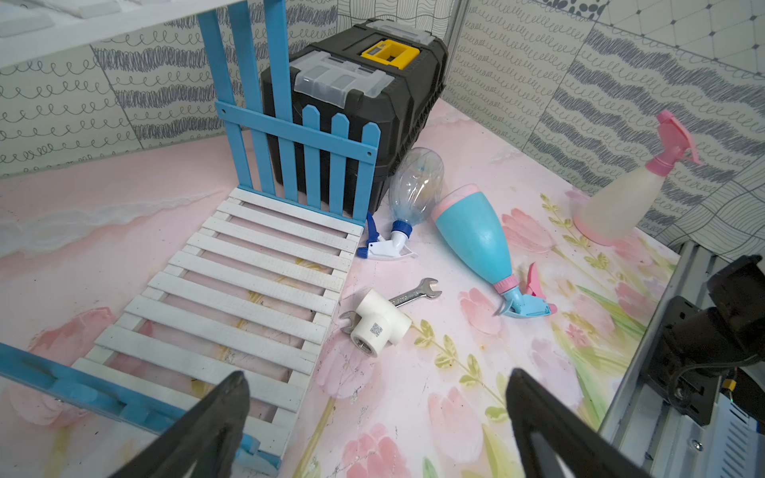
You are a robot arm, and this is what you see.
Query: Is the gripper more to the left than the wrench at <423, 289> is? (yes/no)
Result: yes
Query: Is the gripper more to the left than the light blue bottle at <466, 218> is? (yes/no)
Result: yes
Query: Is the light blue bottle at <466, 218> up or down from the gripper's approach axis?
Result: In the end effector's frame, the vertical direction toward the light blue bottle at <466, 218> is down.
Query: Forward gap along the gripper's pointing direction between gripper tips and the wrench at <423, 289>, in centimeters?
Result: Counting only the direction the gripper points, the wrench at <423, 289> is ahead of the jaw tips by 24.3 cm.
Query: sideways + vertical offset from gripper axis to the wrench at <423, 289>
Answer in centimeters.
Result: The sideways and vertical offset from the gripper's axis to the wrench at <423, 289> is 6.6 cm to the right and 15.1 cm down.
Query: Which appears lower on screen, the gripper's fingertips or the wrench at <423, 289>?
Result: In the image, the gripper's fingertips appear lower than the wrench at <423, 289>.
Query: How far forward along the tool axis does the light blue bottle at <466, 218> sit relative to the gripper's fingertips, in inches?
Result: The forward offset of the light blue bottle at <466, 218> from the gripper's fingertips along the gripper's pointing direction is 11.5 in.
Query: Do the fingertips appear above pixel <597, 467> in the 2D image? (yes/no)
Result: Yes.
